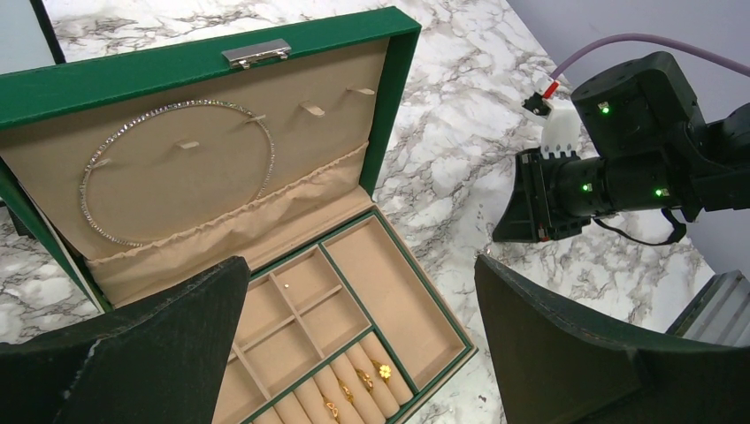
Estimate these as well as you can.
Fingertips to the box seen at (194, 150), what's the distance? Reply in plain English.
The distance separating the box from the fingertips is 12.9 centimetres.
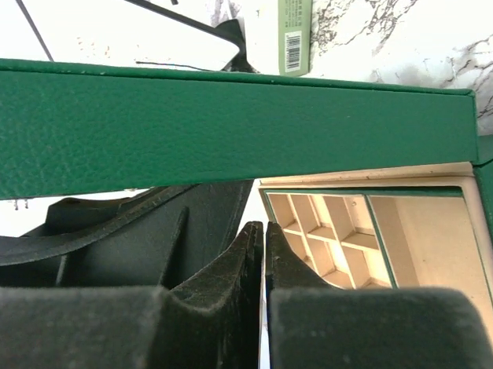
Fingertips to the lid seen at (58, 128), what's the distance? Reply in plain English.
The distance separating the lid from the fingertips is 9.1 centimetres.
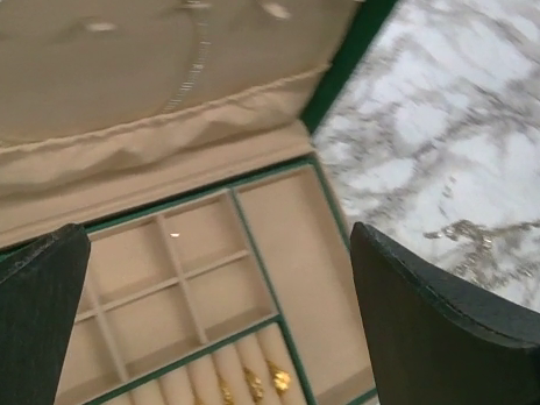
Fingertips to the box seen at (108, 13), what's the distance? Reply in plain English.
The distance separating the box from the fingertips is 10.2 centimetres.
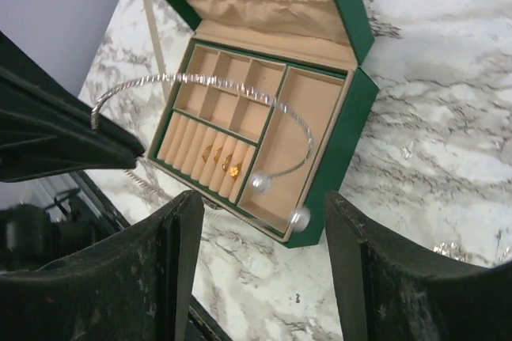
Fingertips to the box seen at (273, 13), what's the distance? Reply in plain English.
The distance separating the box from the fingertips is 21.8 centimetres.
